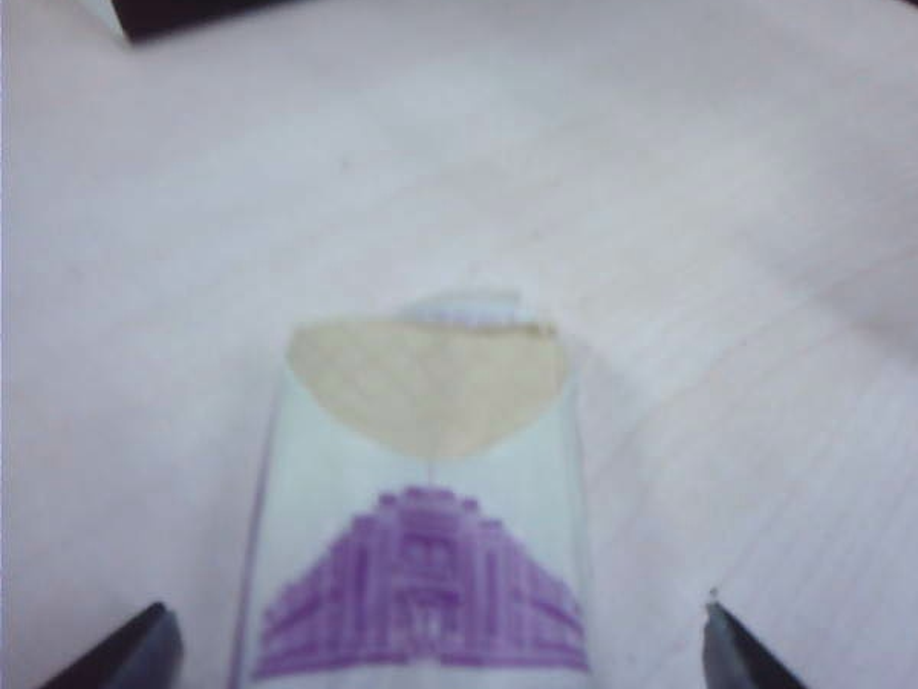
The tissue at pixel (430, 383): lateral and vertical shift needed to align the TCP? 0.1 in to the left, 0.7 in up
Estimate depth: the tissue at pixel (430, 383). about 4.7 in
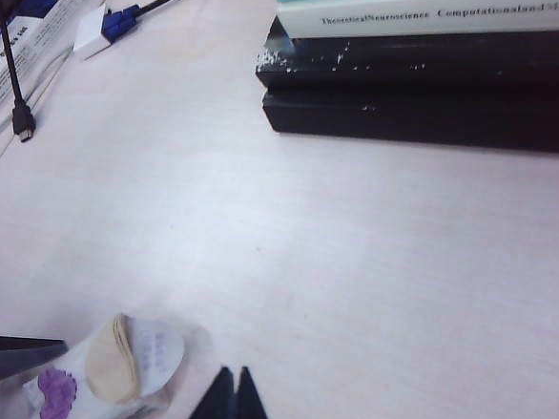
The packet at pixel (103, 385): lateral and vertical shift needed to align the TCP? 3.3 in to the left, 4.5 in down
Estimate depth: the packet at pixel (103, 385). about 8.9 in
